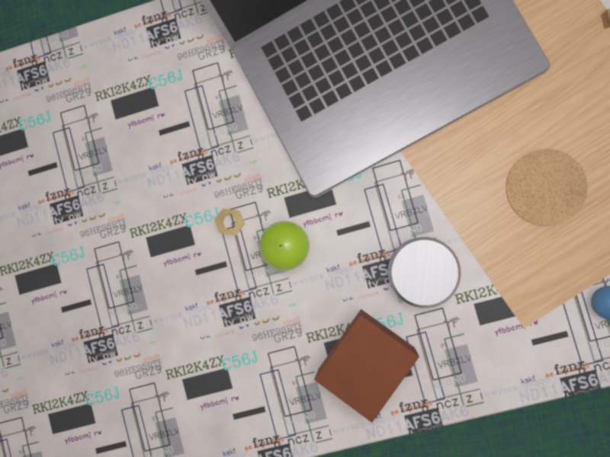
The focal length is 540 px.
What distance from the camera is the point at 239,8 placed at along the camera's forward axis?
2.139ft

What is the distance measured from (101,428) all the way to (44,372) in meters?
0.109

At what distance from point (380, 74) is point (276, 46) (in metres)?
0.138

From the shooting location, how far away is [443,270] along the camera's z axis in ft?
2.107

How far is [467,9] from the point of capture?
0.671 metres

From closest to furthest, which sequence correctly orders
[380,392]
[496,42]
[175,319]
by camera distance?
[380,392] < [496,42] < [175,319]

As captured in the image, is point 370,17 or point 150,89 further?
point 150,89

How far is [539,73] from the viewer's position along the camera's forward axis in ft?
2.162

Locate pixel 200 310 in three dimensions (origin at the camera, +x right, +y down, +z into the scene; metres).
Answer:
(-0.137, 0.107, 0.710)

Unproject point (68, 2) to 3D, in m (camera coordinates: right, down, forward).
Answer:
(-0.630, -0.601, 1.449)

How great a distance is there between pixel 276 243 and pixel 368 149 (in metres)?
0.166

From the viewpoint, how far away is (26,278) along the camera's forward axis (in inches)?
29.11

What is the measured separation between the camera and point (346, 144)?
26.87 inches

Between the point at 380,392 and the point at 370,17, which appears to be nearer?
the point at 380,392

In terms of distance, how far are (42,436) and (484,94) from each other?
725 millimetres

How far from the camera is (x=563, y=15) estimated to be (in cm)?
66.9

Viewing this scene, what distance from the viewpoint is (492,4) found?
66.8 cm
